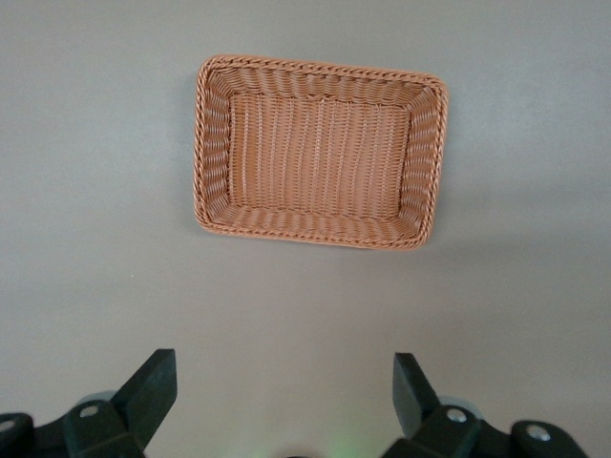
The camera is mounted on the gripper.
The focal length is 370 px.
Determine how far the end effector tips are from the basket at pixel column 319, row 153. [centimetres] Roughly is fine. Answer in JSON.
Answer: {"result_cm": 39}
